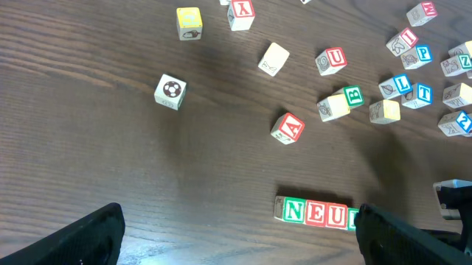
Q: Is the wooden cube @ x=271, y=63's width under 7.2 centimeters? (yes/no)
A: Yes
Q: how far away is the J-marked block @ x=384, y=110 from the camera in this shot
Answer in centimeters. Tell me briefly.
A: Estimated at 36.0 centimeters.
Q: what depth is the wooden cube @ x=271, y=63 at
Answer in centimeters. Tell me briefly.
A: Maybe 33.8 centimeters.
